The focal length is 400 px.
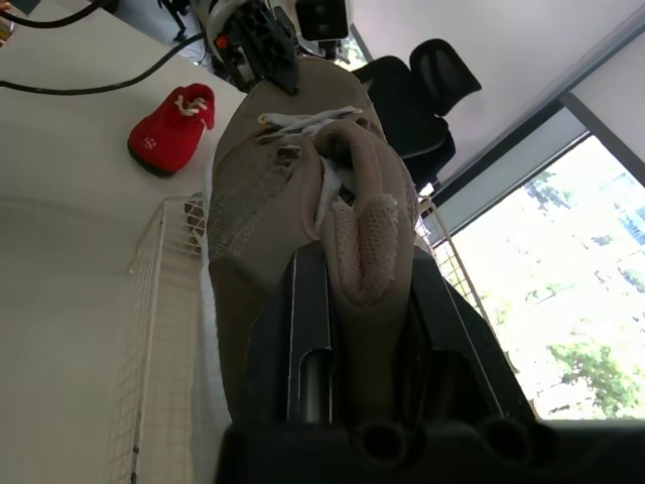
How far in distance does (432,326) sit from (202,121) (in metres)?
0.523

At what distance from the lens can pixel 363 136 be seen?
10.9 cm

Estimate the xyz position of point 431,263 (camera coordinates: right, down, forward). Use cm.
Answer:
(2.1, 0.4, 7.7)

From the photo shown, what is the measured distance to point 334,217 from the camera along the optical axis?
3.24 inches

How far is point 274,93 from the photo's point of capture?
0.244 metres

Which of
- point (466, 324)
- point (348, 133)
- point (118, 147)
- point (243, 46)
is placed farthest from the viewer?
point (118, 147)

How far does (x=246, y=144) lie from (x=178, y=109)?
1.249ft

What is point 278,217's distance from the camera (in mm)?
113

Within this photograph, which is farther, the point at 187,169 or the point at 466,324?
the point at 187,169

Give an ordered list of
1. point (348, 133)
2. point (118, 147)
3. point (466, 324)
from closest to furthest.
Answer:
1. point (466, 324)
2. point (348, 133)
3. point (118, 147)

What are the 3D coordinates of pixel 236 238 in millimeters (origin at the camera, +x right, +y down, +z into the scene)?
(-27, -2, 124)

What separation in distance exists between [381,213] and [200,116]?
1.642 feet

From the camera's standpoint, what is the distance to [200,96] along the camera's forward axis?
0.541 meters

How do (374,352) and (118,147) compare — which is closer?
(374,352)

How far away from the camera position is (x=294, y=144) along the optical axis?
163 millimetres

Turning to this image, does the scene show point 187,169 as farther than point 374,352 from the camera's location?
Yes

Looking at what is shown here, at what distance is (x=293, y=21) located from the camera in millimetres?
310

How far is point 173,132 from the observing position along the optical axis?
0.492 m

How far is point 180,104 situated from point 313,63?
31.0 cm

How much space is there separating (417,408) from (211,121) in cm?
53.6

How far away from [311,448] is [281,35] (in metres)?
0.273

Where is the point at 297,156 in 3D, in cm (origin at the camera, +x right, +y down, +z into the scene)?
(-0.9, -3.3, 15.1)

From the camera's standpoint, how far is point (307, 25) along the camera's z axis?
31.0cm
